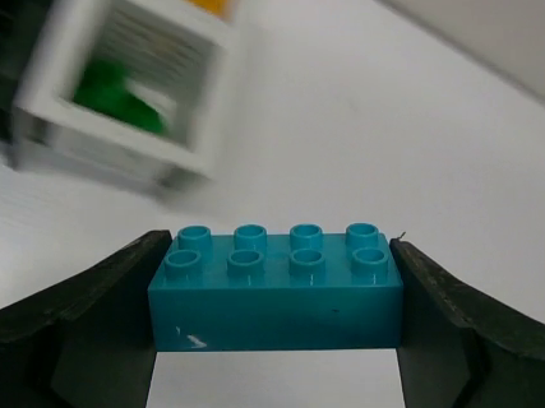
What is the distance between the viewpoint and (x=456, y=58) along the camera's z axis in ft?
1.995

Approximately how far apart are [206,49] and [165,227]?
0.155 meters

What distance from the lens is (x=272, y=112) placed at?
0.476 m

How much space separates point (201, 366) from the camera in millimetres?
403

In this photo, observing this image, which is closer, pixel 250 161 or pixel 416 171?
pixel 250 161

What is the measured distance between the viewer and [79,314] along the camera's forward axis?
0.295 feet

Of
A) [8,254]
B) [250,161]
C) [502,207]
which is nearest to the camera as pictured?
[8,254]

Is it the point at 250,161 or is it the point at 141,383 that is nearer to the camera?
the point at 141,383

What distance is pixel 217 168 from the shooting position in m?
0.441

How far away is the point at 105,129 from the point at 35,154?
13.1 cm

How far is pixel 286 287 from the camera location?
0.405 feet

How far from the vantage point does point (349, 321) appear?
0.126m

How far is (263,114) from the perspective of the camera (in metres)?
0.471

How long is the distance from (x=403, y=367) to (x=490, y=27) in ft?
1.882

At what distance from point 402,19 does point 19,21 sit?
1.442 ft

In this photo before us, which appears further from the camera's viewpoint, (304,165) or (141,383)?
(304,165)

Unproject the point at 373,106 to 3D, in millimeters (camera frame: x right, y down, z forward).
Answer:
(109, -105, 532)

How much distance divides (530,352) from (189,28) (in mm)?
290

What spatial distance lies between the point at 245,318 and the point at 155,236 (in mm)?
38

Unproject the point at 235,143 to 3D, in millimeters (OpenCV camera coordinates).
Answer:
(-33, -55, 453)

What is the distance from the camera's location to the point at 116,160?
346 mm

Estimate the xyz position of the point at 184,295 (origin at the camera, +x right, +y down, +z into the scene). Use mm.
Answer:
(-21, 22, 124)

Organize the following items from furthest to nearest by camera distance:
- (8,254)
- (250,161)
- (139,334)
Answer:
(250,161), (8,254), (139,334)
